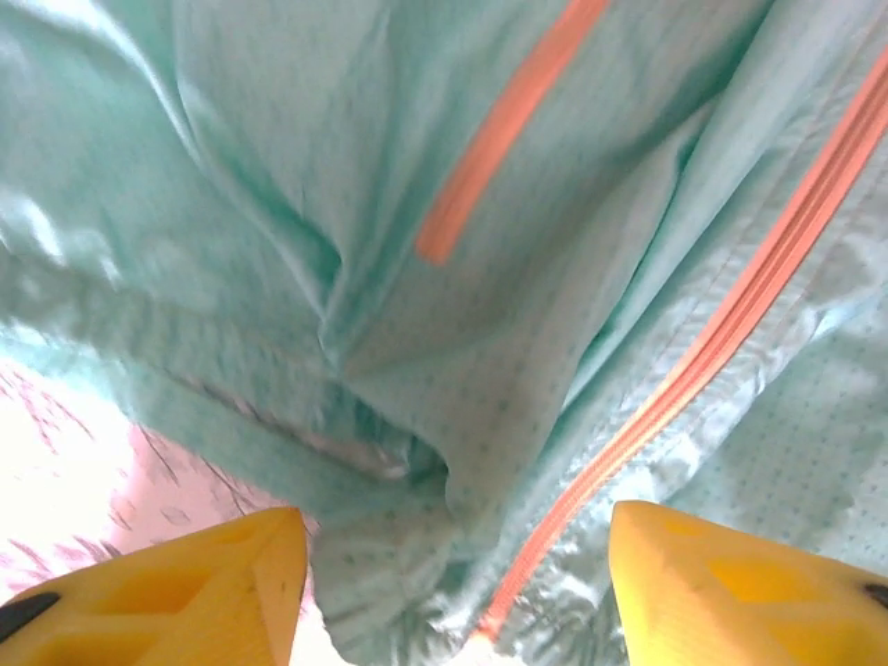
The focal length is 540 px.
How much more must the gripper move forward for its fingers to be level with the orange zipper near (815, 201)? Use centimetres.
9.9 cm

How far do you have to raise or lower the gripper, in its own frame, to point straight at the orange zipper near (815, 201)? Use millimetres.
36 mm up

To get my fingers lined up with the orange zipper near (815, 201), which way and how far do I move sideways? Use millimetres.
112 mm to the right

